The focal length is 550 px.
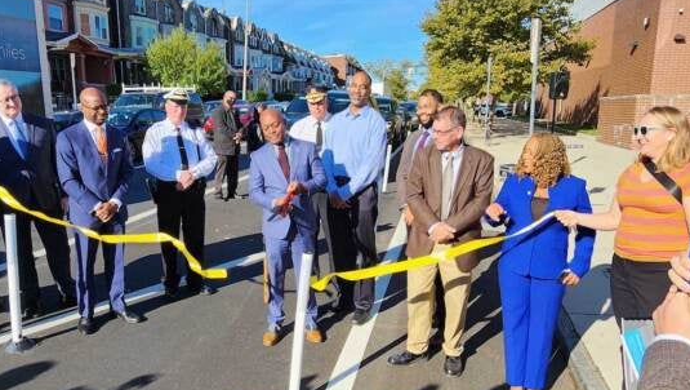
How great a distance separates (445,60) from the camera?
2601 centimetres

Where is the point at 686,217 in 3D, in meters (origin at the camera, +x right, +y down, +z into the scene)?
(1.92, 0.13, 3.17)

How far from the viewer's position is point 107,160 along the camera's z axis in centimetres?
493

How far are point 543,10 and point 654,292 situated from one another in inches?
903

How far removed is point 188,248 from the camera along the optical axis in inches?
222

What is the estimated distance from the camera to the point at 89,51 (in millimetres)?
33469

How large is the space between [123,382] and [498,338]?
9.87 feet

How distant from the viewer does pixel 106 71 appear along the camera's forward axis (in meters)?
38.1

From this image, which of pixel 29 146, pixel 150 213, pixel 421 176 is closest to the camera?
pixel 421 176

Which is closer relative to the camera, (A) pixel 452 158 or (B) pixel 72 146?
(A) pixel 452 158

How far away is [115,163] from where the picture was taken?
196 inches

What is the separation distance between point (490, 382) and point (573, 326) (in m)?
1.24

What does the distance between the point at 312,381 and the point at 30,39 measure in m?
10.1

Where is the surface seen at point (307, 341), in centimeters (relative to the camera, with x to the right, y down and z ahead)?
(-32, 122, 454)

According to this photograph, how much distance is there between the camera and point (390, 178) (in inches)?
536

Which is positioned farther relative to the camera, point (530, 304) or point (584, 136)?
point (584, 136)

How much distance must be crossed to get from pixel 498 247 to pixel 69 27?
3654cm

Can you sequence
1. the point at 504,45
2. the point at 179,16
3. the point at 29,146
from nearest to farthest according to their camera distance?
1. the point at 29,146
2. the point at 504,45
3. the point at 179,16

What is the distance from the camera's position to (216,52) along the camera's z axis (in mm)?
39615

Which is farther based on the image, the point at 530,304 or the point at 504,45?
the point at 504,45

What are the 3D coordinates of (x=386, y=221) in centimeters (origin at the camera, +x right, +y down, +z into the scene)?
(66, 44, 897)

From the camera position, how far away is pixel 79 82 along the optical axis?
35.0 m

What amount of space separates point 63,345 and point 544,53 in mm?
24443
